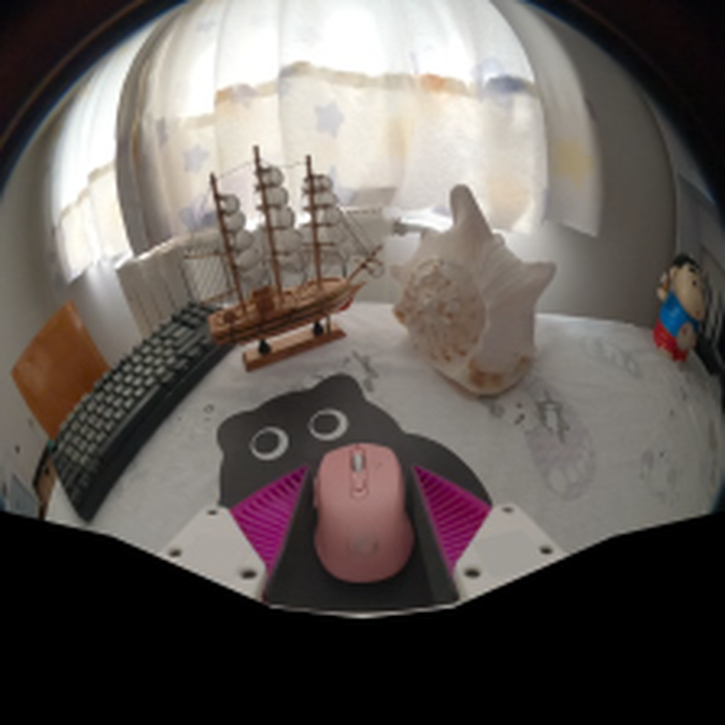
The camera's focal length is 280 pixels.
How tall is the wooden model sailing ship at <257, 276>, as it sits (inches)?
Approx. 8.3 inches

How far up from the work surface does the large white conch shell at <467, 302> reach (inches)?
Approx. 6.7 inches

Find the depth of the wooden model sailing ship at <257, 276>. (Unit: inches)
Approx. 10.7 inches

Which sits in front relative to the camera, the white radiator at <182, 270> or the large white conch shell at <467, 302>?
The large white conch shell

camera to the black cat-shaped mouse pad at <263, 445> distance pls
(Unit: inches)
Approx. 9.7 inches

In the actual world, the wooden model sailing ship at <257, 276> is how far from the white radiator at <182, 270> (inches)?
Approx. 21.1 inches

